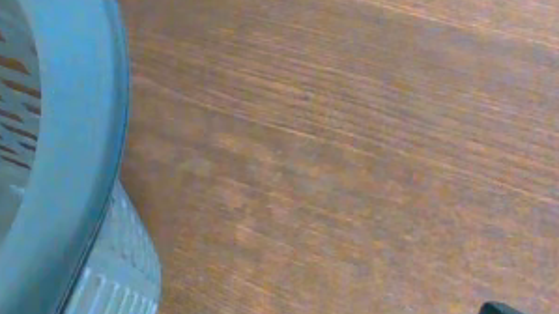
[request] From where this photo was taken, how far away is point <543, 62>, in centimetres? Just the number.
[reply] 42.1
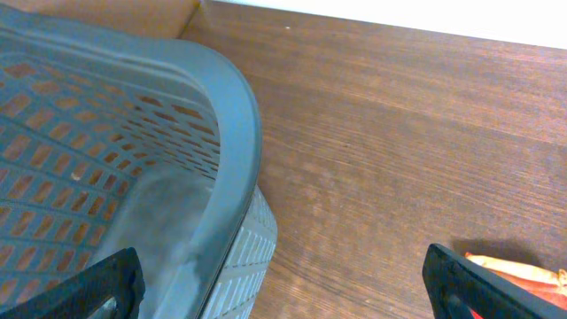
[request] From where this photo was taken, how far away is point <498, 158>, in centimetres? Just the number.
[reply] 36.5
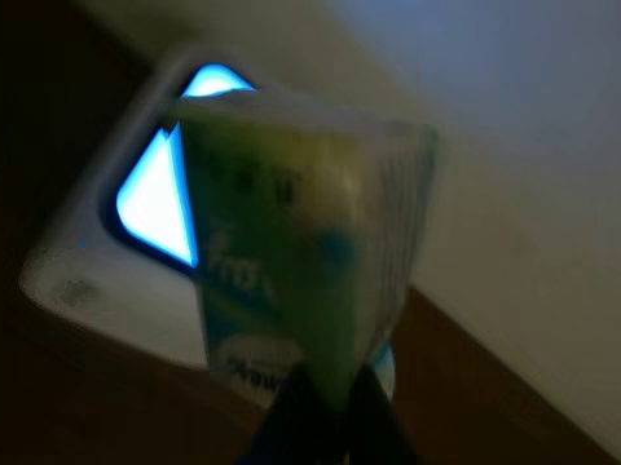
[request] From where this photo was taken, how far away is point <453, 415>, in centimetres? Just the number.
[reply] 31.7
